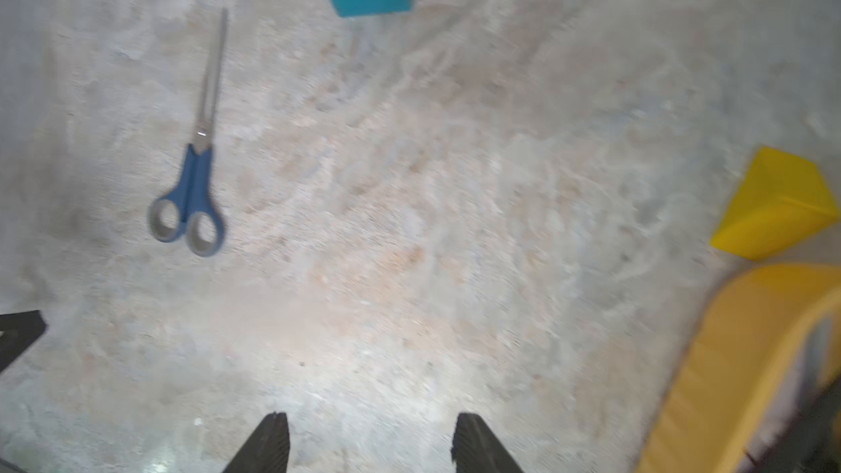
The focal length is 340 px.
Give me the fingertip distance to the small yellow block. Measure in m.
0.240 m

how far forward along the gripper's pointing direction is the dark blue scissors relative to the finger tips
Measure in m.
0.197 m

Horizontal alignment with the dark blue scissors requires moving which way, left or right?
left

